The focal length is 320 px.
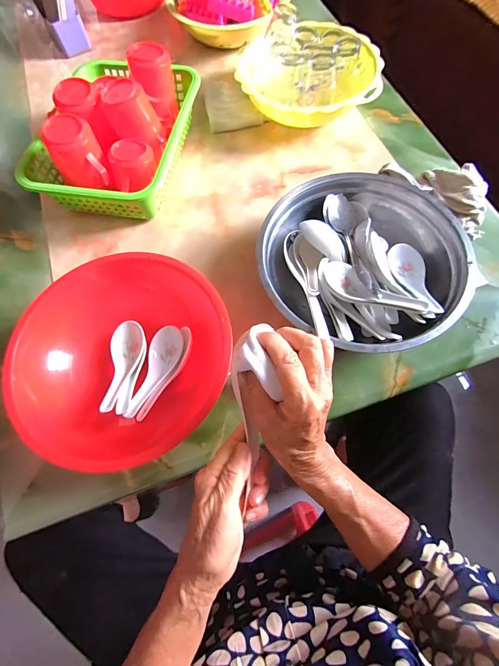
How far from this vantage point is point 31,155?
0.483m

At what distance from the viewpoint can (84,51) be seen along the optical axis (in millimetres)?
696

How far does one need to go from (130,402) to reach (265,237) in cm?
26.2

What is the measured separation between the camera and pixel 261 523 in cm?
65.0

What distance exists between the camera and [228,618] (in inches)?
13.99

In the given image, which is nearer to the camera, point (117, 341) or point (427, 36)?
point (117, 341)

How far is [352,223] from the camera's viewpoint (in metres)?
0.452

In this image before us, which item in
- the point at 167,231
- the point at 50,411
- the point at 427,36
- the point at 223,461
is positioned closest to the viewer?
the point at 223,461

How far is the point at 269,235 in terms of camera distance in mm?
427

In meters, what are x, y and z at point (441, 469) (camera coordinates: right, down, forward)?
(0.260, 0.185, 0.434)

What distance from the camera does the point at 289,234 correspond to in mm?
461

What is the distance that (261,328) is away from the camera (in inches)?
11.18

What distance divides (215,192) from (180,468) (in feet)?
1.426

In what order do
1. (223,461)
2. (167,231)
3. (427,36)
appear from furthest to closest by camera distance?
(427,36)
(167,231)
(223,461)

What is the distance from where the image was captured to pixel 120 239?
515mm

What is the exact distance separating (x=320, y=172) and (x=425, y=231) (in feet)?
0.685

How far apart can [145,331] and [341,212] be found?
32.0cm

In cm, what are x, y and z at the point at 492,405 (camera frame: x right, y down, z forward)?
(74.7, 22.3, 98.7)

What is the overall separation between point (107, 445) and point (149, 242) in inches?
12.10

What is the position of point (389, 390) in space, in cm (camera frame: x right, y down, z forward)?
(18.0, 7.3, 41.0)

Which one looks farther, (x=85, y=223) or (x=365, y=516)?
(x=85, y=223)

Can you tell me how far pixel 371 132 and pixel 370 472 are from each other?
57.7 centimetres

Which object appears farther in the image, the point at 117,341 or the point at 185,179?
the point at 185,179
